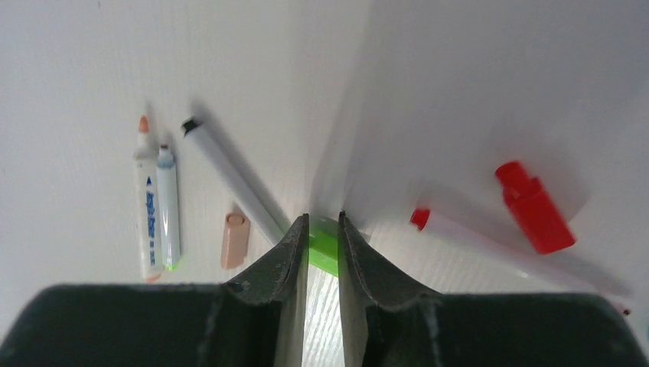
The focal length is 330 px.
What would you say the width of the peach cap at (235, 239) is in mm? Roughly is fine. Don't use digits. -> Thirteen millimetres
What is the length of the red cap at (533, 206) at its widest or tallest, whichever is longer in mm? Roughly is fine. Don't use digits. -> Thirty-six millimetres
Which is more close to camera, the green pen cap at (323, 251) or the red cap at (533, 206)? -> The red cap
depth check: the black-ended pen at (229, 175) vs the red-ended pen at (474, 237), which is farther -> The black-ended pen
